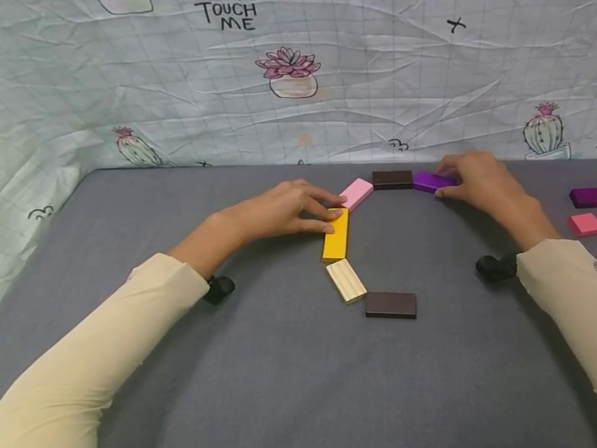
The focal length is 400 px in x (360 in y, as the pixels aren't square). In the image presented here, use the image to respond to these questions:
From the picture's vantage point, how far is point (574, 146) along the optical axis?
1.795 ft

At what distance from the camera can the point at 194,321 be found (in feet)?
1.697

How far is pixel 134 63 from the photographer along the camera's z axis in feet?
1.799

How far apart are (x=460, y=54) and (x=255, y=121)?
12.16 inches

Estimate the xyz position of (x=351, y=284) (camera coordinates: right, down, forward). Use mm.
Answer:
(66, 83, 490)

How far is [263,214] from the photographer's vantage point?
0.484 m

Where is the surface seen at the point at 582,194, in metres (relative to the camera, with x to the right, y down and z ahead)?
(0.403, -0.046, 0.510)

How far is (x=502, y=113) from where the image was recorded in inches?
20.67

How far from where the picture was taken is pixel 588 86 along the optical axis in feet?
1.567

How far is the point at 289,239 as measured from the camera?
554 millimetres

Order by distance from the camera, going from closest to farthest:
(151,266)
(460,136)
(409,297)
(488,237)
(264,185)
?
(151,266) < (409,297) < (488,237) < (460,136) < (264,185)

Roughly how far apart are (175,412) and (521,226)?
43.7 centimetres

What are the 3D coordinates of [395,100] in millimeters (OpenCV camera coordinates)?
(136, -194, 542)

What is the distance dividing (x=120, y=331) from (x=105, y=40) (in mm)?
394

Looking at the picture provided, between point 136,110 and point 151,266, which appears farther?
point 136,110

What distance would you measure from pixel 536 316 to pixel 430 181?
25.0 centimetres

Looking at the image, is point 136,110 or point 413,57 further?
point 136,110

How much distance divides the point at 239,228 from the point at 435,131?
0.334 m

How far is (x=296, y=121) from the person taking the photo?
60.6 centimetres

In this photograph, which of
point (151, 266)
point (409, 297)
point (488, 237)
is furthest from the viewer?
point (488, 237)

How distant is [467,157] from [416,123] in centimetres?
11.5

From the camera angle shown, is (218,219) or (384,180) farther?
(384,180)

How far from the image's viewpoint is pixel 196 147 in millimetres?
660
